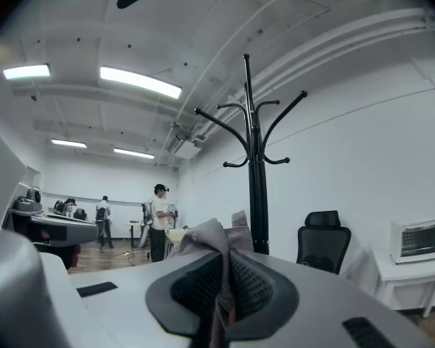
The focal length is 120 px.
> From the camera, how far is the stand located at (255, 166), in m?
As far as I can tell, the stand located at (255, 166) is 0.37 m from the camera.
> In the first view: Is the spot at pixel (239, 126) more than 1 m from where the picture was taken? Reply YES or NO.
YES.
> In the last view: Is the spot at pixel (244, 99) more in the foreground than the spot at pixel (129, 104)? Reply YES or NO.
YES.
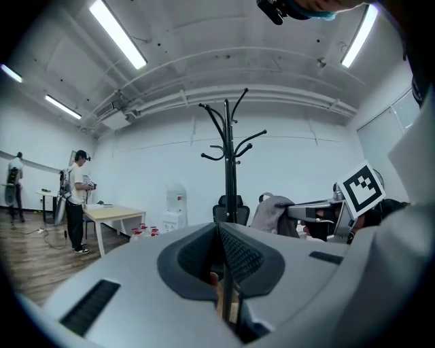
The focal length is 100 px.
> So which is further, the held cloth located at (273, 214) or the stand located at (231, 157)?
Measured from the camera, the farther of the held cloth located at (273, 214) and the stand located at (231, 157) is the stand.
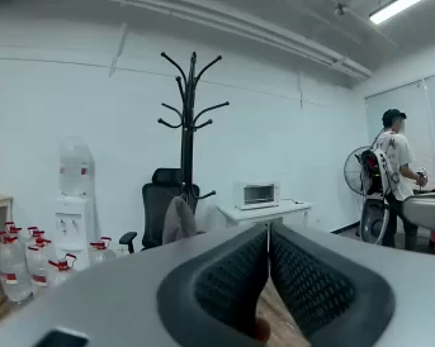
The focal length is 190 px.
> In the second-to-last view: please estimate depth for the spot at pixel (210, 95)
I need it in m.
The spot at pixel (210, 95) has a depth from the camera of 1.60 m.
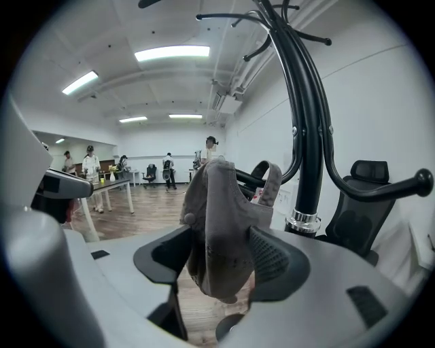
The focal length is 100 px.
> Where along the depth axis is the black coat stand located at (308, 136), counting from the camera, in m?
The depth of the black coat stand located at (308, 136) is 0.10 m.
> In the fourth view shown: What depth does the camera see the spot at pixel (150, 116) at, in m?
As far as I can tell, the spot at pixel (150, 116) is 3.99 m from the camera.
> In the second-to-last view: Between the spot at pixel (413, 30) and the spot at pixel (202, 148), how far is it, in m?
The distance of the spot at pixel (202, 148) from the spot at pixel (413, 30) is about 3.94 m.
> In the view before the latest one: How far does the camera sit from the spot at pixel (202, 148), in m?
The spot at pixel (202, 148) sits 2.20 m from the camera.
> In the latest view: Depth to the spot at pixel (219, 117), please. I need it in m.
The spot at pixel (219, 117) appears at a camera distance of 4.43 m.
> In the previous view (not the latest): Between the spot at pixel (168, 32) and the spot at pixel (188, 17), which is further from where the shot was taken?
Depth comparison of the spot at pixel (188, 17) and the spot at pixel (168, 32): the farther is the spot at pixel (168, 32).
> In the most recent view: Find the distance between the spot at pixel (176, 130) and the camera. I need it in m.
The camera is separated from the spot at pixel (176, 130) by 4.89 m.
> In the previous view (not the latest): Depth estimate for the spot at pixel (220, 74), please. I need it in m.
The spot at pixel (220, 74) is at a depth of 2.24 m.
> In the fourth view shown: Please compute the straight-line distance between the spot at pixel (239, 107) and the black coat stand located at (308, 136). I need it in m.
The black coat stand located at (308, 136) lies at a distance from the spot at pixel (239, 107) of about 4.13 m.
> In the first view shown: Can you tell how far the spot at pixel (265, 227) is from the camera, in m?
Relative to the camera, the spot at pixel (265, 227) sits at a depth of 0.31 m.
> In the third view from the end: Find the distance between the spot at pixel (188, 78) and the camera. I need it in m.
The spot at pixel (188, 78) has a depth from the camera of 1.60 m.
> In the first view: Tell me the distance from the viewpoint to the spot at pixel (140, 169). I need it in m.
Along the camera's viewing axis, the spot at pixel (140, 169) is 4.85 m out.
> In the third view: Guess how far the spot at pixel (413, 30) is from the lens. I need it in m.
As far as I can tell, the spot at pixel (413, 30) is 1.53 m from the camera.
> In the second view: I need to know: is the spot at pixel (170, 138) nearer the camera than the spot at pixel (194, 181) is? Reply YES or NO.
NO.
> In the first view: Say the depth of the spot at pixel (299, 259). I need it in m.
From the lens, the spot at pixel (299, 259) is about 0.91 m away.
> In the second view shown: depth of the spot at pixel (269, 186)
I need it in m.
The spot at pixel (269, 186) appears at a camera distance of 1.58 m.
